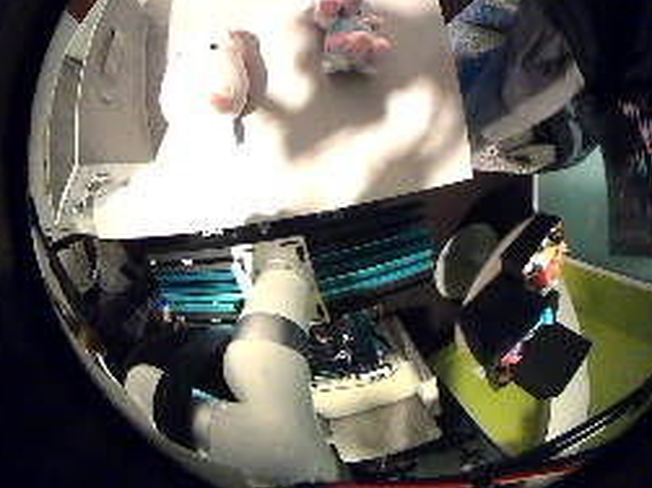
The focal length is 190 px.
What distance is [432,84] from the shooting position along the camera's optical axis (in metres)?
0.210

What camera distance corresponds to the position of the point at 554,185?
0.900 meters

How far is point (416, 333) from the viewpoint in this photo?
1.501 meters

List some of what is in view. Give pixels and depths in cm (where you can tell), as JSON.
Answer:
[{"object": "pink plush toy", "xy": [349, 29], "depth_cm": 13.8}, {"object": "white table", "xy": [331, 154], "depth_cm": 25.6}, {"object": "white plush toy", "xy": [209, 84]}]

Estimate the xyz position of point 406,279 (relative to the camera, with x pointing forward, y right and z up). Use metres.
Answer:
(0.395, 0.160, -0.080)

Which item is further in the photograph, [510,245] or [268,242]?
[510,245]

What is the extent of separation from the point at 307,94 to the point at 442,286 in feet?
4.917

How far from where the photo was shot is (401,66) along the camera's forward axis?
0.199 meters

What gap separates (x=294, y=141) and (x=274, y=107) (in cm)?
5.7

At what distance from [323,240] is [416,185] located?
0.609 ft

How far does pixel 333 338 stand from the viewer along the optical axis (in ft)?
2.305

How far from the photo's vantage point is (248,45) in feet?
0.614

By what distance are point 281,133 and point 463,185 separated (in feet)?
4.137

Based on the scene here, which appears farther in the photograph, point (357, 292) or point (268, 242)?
point (357, 292)

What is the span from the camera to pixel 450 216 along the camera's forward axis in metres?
1.116

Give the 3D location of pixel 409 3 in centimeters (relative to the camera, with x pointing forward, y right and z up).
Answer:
(14.1, 11.6, 40.3)

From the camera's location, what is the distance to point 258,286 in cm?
30.5

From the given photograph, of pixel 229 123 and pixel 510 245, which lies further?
pixel 510 245
